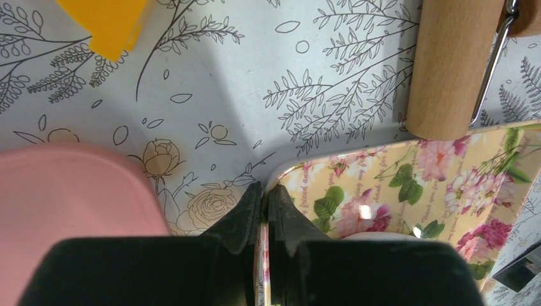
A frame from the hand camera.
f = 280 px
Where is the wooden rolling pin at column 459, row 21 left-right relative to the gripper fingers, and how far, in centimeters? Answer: Roughly 8.2 centimeters right for the wooden rolling pin at column 459, row 21.
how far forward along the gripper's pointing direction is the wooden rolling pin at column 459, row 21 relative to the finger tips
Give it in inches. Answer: About 1.5 inches, forward only.
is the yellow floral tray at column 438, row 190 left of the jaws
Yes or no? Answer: No
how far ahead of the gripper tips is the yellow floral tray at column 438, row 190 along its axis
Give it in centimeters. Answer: 2.6 centimeters forward.
